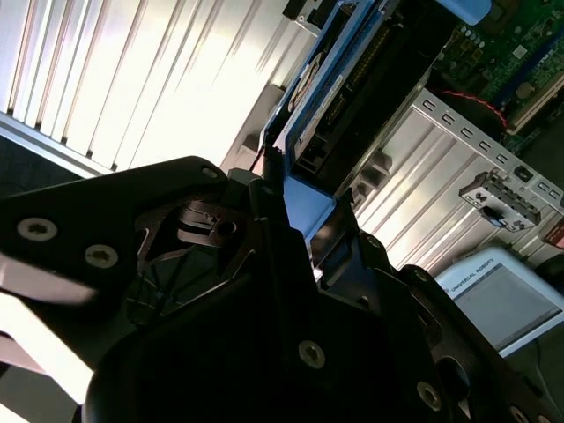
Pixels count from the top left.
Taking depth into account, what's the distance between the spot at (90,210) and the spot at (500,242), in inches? I get 24.8 inches.
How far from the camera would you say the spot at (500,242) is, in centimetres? Depth: 55.9 centimetres.
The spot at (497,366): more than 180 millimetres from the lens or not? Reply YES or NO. NO
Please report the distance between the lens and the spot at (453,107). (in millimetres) The spot at (453,107) sits about 302 millimetres away.
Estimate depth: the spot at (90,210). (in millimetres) The spot at (90,210) sits about 75 millimetres away.
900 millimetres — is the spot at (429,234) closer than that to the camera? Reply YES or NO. YES
